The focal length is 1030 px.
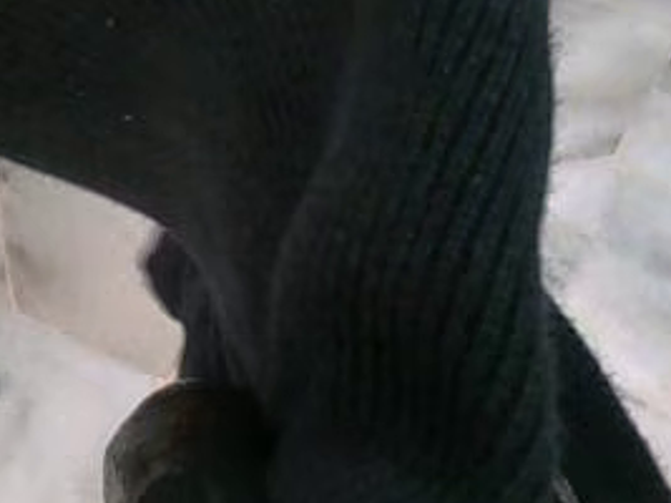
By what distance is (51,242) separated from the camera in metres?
0.989

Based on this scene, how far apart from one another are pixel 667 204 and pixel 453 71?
1.016 meters

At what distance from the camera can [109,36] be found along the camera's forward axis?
75mm

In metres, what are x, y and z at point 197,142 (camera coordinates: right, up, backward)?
(-0.011, 0.008, -0.078)

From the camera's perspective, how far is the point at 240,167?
75mm

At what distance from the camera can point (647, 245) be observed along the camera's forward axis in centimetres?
99.6

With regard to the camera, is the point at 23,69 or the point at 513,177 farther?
the point at 23,69

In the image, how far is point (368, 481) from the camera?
0.197ft

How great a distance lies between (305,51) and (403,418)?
0.025 meters

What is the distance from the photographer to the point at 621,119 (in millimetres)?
1094

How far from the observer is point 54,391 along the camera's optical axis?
88.6 cm

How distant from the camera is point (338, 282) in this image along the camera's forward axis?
0.060 m

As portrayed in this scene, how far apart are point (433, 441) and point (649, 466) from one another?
59 mm

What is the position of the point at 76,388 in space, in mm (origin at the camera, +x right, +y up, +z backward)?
(-234, -124, -889)
